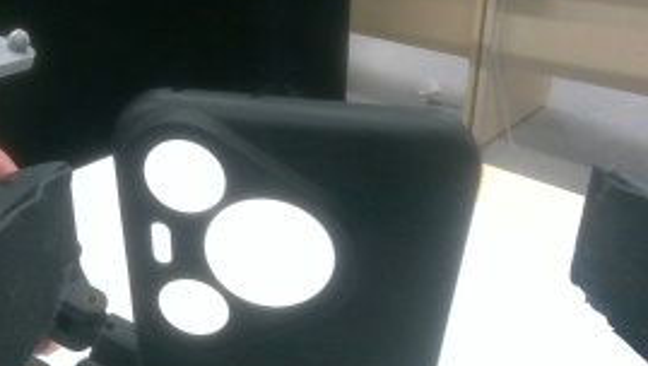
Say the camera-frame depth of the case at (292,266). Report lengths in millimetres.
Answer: 117mm
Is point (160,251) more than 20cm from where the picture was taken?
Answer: no
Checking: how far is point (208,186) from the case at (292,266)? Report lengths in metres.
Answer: 0.026m
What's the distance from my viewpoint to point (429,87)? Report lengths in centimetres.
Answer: 243.0cm
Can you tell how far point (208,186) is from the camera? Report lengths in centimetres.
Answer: 11.0cm
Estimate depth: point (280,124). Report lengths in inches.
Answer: 4.0in
